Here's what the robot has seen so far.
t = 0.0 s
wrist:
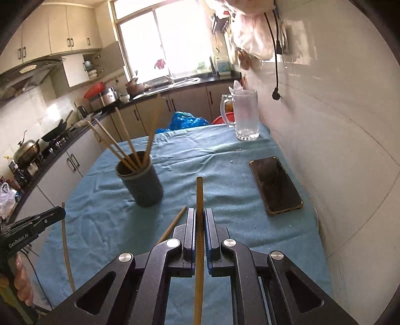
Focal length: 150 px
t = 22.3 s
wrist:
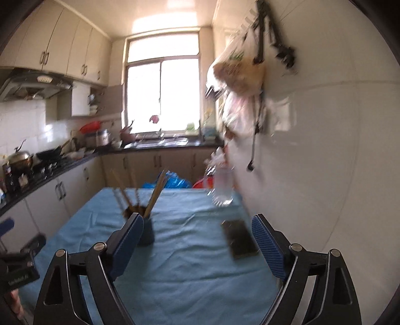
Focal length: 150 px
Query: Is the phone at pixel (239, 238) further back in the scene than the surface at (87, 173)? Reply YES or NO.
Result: NO
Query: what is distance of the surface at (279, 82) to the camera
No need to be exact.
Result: 429 millimetres
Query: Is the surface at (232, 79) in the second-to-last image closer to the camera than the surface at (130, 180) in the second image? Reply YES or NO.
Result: YES
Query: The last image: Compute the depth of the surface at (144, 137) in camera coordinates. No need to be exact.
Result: 2077 millimetres
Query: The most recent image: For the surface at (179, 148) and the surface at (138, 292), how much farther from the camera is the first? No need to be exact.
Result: 1338 millimetres
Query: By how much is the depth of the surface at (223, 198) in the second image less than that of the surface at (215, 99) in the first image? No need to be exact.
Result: 715 millimetres
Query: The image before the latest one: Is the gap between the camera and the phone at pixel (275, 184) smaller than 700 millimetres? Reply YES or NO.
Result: YES
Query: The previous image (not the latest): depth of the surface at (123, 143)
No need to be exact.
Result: 647 millimetres
